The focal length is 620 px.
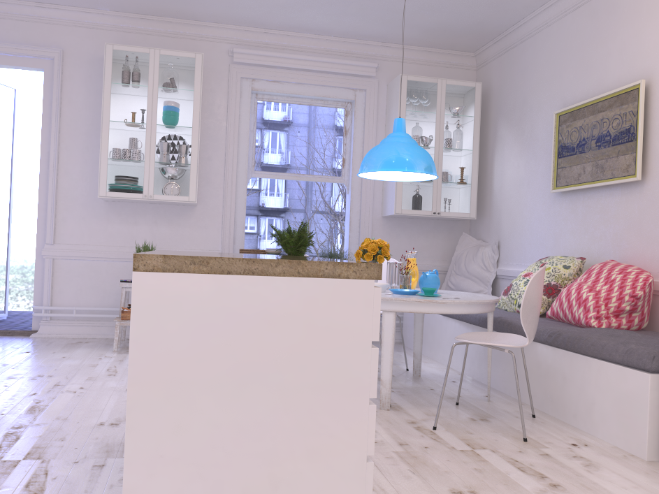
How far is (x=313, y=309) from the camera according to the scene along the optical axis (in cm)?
165

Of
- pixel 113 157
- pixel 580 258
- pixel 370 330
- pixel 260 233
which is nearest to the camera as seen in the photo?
pixel 370 330

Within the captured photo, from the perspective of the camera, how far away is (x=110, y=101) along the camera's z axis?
17.1ft

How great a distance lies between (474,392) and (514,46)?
3254 millimetres

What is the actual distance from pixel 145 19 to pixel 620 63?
3985mm

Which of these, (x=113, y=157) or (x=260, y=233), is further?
(x=260, y=233)

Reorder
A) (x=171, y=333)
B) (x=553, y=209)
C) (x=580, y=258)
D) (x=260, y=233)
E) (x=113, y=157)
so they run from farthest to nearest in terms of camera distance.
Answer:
(x=260, y=233) → (x=113, y=157) → (x=553, y=209) → (x=580, y=258) → (x=171, y=333)

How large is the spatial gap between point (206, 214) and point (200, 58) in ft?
4.59

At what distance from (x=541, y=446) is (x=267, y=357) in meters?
1.86

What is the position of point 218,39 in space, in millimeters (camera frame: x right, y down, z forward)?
(-1040, -1942, 5786)

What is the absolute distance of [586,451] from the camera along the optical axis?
9.45 feet

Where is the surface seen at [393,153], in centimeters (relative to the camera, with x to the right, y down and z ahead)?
(43, -62, 411)

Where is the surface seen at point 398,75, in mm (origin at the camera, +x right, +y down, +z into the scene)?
(647, -1602, 5811)

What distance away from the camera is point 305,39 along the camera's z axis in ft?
19.5

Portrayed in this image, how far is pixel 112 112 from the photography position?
5.21 m

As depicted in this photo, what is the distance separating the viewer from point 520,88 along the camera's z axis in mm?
5471

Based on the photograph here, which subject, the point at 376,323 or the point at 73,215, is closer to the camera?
the point at 376,323

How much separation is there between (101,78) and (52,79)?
43cm

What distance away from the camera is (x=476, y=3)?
5043mm

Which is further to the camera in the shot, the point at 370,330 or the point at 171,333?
the point at 370,330

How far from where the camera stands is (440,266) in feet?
20.5

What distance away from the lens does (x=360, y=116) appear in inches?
241

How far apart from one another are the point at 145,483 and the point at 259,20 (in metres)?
4.85
